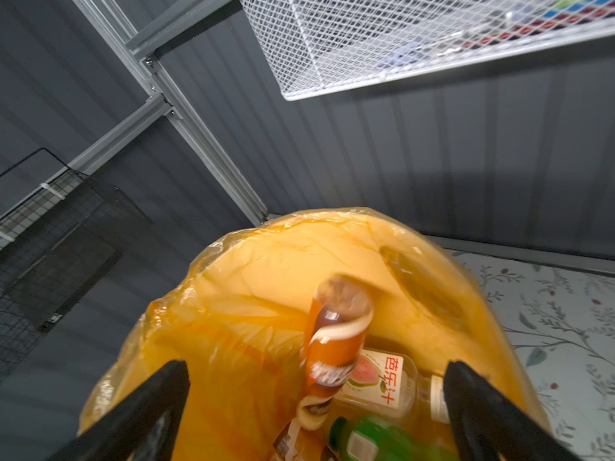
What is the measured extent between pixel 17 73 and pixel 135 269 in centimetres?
36.3

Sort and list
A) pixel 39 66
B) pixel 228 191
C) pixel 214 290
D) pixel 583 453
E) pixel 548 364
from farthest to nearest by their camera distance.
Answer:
pixel 228 191, pixel 39 66, pixel 548 364, pixel 583 453, pixel 214 290

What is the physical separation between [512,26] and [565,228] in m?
0.35

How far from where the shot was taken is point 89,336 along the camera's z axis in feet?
1.79

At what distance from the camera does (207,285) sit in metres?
0.24

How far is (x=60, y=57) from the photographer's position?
46.2 centimetres

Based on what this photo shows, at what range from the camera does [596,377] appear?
299 mm

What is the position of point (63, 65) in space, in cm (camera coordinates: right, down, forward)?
(-42.2, -26.9, 46.7)

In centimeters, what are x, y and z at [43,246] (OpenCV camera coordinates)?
(-44.9, 2.6, 46.6)

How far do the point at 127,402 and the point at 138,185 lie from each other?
601 mm

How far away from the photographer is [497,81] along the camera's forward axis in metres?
0.28

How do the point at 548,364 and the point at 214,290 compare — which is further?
the point at 548,364

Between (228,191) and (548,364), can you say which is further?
(228,191)

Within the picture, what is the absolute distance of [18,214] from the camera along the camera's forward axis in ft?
1.43

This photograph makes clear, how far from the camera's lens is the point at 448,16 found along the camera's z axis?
0.18m

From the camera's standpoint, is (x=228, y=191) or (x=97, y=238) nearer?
(x=97, y=238)

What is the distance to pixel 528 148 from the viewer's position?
31.9 centimetres

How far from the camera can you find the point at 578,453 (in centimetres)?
27.4

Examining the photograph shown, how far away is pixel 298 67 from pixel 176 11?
29.8 cm

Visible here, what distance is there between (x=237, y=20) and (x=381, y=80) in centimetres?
30.5

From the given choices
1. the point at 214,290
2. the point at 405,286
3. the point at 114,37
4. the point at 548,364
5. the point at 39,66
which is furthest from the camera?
the point at 114,37

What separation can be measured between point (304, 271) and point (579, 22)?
0.25m

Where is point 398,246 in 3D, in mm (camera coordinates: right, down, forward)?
(66, 10, 188)
